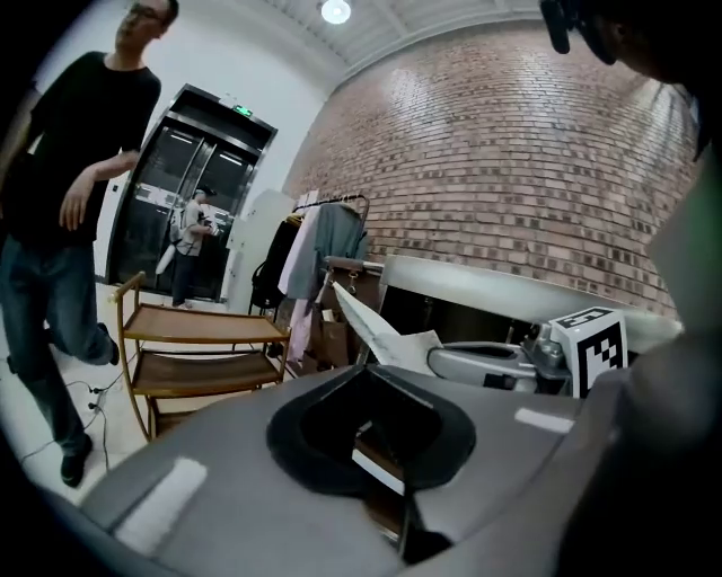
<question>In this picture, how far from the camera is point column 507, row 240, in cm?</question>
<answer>About 64.1 centimeters</answer>
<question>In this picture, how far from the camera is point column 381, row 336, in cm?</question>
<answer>About 18.2 centimeters</answer>
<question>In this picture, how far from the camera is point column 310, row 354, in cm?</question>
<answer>About 58.8 centimeters</answer>
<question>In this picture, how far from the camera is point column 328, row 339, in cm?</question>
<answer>About 49.0 centimeters</answer>
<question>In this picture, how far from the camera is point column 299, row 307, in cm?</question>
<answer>About 96.1 centimeters</answer>
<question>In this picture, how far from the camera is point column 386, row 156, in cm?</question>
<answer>About 120.3 centimeters</answer>
